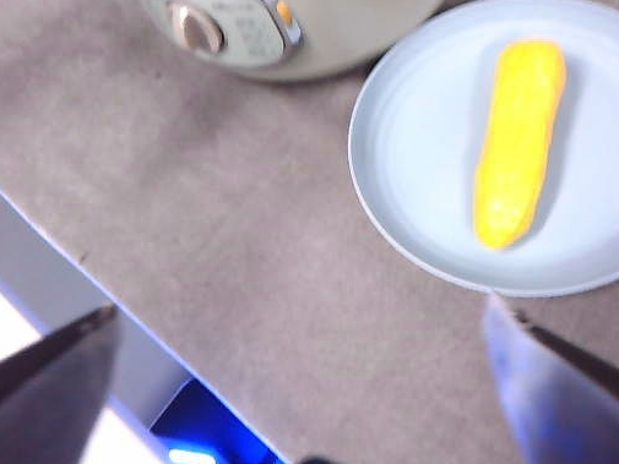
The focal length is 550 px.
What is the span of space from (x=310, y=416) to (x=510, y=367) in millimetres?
242

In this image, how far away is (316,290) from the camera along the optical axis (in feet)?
1.15

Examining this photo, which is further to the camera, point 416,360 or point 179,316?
point 179,316

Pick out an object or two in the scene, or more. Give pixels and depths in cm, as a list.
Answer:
- light-blue plate [421,153]: 35.8 cm
- yellow corn [517,140]: 31.3 cm

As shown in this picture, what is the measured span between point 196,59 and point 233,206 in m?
0.14

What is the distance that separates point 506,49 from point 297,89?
0.486 ft

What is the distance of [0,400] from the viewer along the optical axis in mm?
71

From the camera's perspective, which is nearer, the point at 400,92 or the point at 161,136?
the point at 400,92

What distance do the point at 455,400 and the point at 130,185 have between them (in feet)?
0.89

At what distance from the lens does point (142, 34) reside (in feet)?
1.53

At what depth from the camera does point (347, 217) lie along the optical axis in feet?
1.19

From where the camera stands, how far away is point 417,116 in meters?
0.37

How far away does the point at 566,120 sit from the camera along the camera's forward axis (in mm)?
341

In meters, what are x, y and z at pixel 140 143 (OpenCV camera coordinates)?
(-0.131, -0.069, 0.426)

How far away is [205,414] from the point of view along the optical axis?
3.24 inches

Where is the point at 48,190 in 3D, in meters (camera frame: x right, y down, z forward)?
(-0.204, -0.033, 0.432)

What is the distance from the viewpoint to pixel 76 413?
0.299 feet

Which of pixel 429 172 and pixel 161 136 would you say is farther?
pixel 161 136
